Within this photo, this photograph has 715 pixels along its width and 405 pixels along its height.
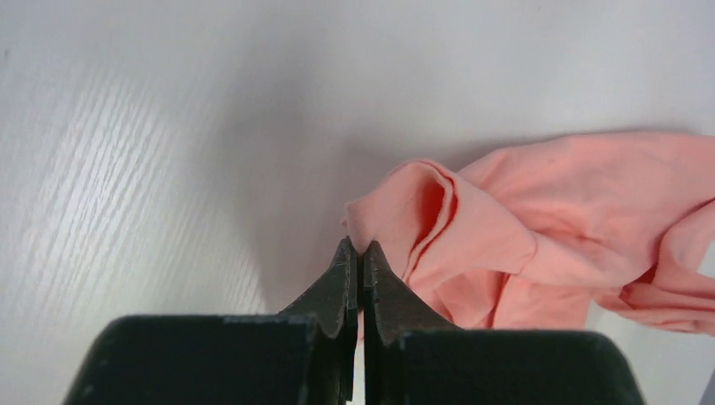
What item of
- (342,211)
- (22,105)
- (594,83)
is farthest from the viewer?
(594,83)

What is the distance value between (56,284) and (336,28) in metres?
0.194

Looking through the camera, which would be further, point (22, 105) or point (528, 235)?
point (528, 235)

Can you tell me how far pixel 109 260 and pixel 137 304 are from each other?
0.091 ft

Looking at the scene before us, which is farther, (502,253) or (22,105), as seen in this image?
(502,253)

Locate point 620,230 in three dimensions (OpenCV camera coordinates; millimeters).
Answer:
(231, 22, 326)

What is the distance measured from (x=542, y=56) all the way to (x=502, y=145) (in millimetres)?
75

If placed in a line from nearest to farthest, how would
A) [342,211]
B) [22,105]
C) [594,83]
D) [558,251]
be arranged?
[22,105] < [342,211] < [558,251] < [594,83]

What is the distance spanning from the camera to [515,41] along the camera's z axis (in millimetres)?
262

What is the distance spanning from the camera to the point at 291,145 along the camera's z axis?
207 millimetres

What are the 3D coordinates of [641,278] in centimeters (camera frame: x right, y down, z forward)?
(26.4, 6.9, 34.3)

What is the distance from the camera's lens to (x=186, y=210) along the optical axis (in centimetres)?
19.1

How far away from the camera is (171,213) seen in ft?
0.616

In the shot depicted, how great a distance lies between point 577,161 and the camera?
11.96 inches

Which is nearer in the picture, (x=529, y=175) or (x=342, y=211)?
(x=342, y=211)

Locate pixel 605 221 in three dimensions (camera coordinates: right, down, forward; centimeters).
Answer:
(21.1, 1.3, 31.5)

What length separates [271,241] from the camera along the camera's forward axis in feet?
0.704

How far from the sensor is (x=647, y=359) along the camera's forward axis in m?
0.471

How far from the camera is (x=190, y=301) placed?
7.94 inches

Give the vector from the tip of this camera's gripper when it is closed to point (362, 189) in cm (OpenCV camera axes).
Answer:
(0.1, -2.8, 8.4)

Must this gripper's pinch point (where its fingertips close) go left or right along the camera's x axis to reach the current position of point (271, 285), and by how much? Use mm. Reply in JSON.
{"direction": "left", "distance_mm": 55}

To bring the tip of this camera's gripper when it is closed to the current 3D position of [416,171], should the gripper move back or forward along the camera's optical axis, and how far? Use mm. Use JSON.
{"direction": "forward", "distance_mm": 36}

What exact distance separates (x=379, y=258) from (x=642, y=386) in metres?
0.562

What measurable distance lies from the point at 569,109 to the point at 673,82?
0.517ft

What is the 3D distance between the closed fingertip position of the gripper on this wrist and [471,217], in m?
0.091

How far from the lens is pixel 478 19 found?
0.802 feet

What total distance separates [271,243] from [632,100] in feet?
1.159
